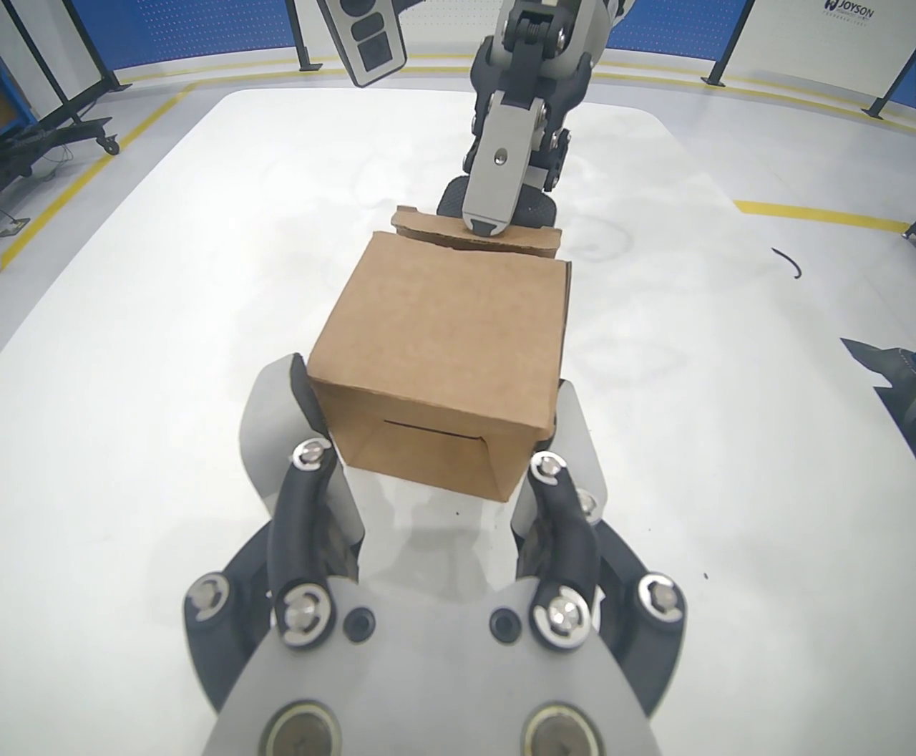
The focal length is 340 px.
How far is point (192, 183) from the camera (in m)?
0.314
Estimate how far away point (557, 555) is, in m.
0.069
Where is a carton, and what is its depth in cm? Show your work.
Position in the image: (452, 323)
Edge pixels: (314, 346), (558, 385)
Apparent span = sqrt((558 - 314)**2 + (385 - 346)**2) = 247 px
Actual span ~ 7.8 cm
Depth = focal length * actual span / apparent span = 340 * 7.8 / 247 = 10.7 cm
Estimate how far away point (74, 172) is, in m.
1.603
